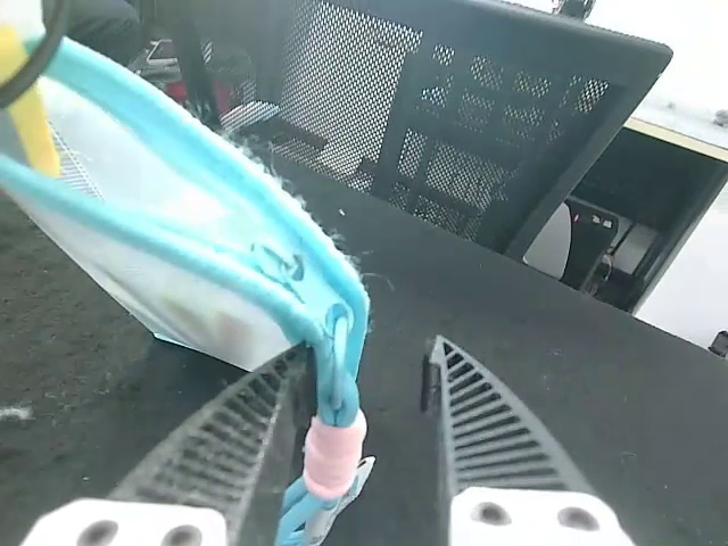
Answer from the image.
Camera distance of the point at (347, 238) in millimetres? Leave out the unit. Answer: 427
How far is the point at (7, 487) from where the picture was taken in millimetres? Leave out the unit. Answer: 221
Estimate depth: the point at (692, 181). I need it in millimetres. Leave out the unit. Answer: 1302
nearer the camera? the point at (445, 175) or the point at (264, 443) Answer: point at (264, 443)
From the camera, how far is the point at (336, 60) in millimetres? Leave out the unit. Answer: 477
What's the depth to the point at (659, 185) in millimetres? Leave out the unit. Answer: 1344
